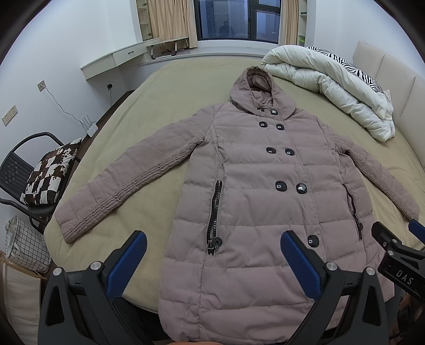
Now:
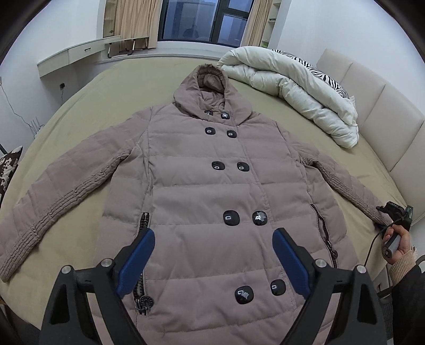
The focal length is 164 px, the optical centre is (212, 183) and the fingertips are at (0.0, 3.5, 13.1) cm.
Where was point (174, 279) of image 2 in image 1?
[239, 226]
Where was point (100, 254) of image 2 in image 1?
[182, 210]
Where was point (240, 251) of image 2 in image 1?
[287, 210]
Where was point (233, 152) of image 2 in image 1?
[282, 141]
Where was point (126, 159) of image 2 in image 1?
[201, 144]
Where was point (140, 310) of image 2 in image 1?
[210, 249]
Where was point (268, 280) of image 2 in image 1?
[306, 234]
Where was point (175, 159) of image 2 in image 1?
[239, 145]
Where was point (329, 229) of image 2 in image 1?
[356, 205]
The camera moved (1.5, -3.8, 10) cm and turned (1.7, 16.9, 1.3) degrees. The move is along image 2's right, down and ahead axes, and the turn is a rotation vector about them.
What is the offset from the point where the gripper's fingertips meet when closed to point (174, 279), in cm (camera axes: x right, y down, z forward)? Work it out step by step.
Same point in image 1: (239, 226)
Lens distortion: too large to triangulate
Estimated depth ≈ 17.5 cm
Right of the camera ≈ -4.8 cm
Down from the camera ≈ 12.0 cm
From the fingertips = (right, down, depth) − fingertips = (-4.8, 12.0, 17.5) − (0.0, 3.5, 13.1) = (-4.8, 8.5, 4.4) cm
If I closed now, would that point be between the fingertips? no
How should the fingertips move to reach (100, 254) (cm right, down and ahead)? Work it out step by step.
Same point in image 1: (182, 210)
Lens distortion: too large to triangulate
Estimated depth ≈ 17.2 cm
Right of the camera ≈ -15.6 cm
Down from the camera ≈ 10.0 cm
From the fingertips = (right, down, depth) − fingertips = (-15.6, 10.0, 17.2) − (0.0, 3.5, 13.1) = (-15.6, 6.5, 4.1) cm
If I closed now, would that point be between the fingertips? no
